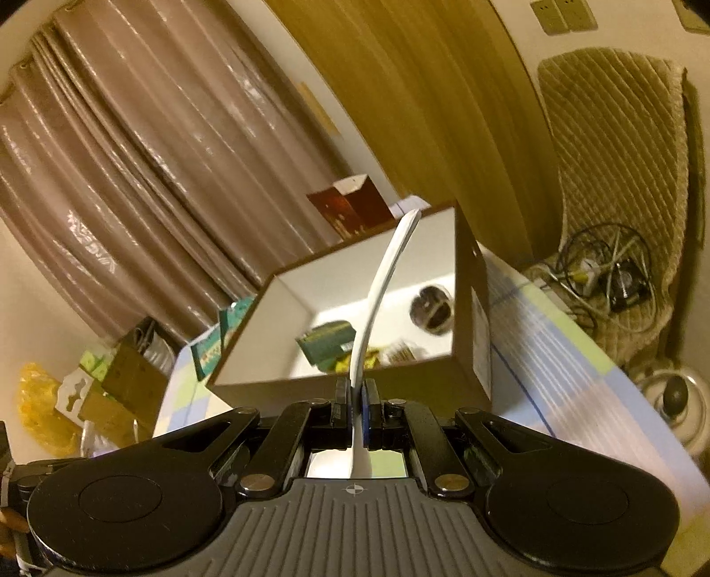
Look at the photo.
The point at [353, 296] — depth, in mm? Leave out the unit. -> 559
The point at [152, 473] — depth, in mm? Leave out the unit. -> 52
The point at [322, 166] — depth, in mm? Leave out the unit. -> 1450
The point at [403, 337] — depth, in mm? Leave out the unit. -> 444
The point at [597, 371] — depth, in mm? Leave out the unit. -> 250
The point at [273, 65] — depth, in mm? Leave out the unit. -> 1178
